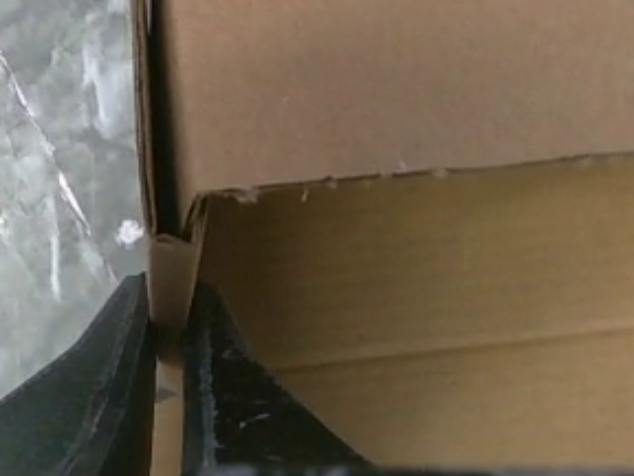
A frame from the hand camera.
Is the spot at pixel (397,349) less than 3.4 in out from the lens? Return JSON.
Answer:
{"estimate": false}
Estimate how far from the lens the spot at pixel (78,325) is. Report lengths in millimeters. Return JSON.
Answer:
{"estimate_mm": 200}
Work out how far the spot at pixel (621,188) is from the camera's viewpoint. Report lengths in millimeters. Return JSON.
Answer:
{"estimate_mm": 222}
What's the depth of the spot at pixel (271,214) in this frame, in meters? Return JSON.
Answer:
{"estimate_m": 0.200}
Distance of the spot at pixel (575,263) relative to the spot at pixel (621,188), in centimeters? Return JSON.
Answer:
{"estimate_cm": 2.2}
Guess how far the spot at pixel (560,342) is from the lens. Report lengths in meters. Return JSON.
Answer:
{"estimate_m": 0.218}
